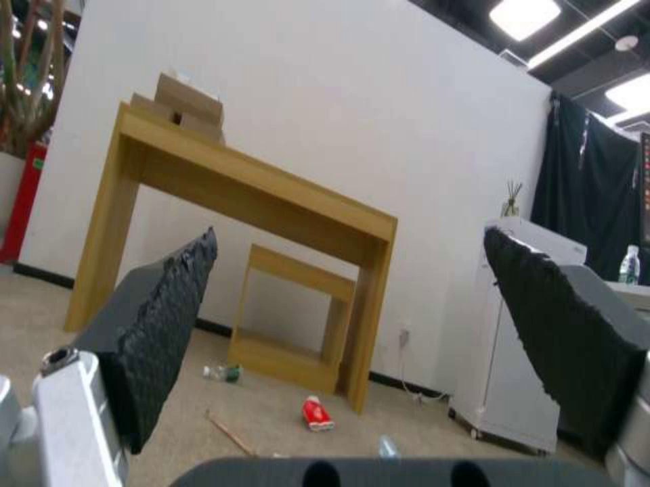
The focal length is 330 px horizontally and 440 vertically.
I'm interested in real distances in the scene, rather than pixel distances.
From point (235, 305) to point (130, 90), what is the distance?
1.147m

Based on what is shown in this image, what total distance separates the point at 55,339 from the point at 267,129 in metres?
1.365

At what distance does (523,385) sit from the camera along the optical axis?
186.6 centimetres

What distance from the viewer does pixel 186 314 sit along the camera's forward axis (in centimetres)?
9.4

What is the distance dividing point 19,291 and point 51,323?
392mm

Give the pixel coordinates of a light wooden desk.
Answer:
[244, 182]

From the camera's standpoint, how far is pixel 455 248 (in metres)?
2.406

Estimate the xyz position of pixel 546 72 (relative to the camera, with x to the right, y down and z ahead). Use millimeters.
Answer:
(3681, -2163, 5346)

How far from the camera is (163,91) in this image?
143.3 cm

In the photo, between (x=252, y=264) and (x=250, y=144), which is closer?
(x=252, y=264)

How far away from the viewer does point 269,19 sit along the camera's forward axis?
2090 millimetres

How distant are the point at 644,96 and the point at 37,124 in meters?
7.135

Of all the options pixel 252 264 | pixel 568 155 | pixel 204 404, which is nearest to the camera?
pixel 204 404

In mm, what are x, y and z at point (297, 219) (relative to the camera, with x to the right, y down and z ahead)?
(-156, -106, 1832)

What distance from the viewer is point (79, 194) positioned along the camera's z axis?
1847 millimetres

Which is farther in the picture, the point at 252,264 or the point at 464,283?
the point at 464,283

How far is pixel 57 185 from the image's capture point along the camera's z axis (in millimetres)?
1821

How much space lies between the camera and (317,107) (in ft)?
7.098
